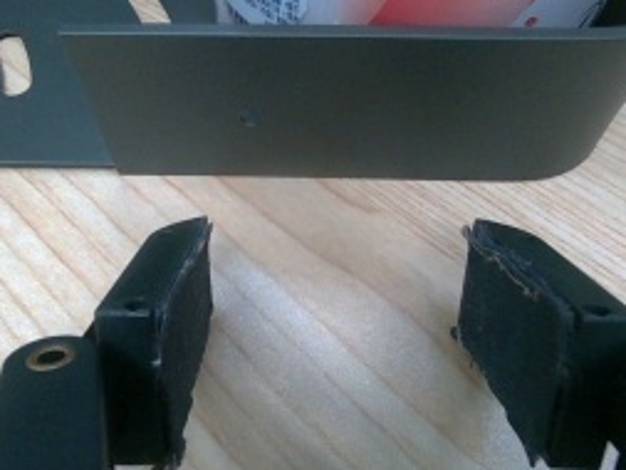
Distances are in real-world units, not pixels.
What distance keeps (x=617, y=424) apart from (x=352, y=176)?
76mm

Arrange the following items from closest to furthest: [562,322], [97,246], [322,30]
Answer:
[562,322] → [322,30] → [97,246]

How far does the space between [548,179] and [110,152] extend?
10.2 cm

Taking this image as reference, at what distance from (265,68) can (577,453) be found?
0.08 metres

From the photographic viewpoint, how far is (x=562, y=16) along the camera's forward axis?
0.10 meters

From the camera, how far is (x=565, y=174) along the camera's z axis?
13.1cm

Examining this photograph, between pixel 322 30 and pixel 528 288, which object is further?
pixel 322 30

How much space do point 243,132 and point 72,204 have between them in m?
0.04

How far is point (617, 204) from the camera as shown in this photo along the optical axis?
0.13 metres

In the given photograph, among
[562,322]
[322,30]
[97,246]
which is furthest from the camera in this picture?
[97,246]

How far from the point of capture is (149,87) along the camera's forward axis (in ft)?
0.33

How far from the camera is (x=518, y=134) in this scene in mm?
116

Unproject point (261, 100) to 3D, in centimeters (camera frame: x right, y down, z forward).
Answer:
(-1.0, -2.6, 10.5)

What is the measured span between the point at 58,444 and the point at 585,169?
12.7 cm

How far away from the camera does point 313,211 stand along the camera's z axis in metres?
0.12

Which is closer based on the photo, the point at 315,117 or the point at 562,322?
the point at 562,322

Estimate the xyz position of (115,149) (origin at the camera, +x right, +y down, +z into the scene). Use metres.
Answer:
(-0.044, -0.019, 0.117)

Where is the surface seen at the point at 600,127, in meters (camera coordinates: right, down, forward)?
(0.062, -0.023, 0.120)

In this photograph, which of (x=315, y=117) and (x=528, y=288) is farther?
(x=315, y=117)

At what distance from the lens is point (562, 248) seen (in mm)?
121

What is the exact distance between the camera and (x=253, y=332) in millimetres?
107

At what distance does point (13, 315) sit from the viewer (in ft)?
0.35
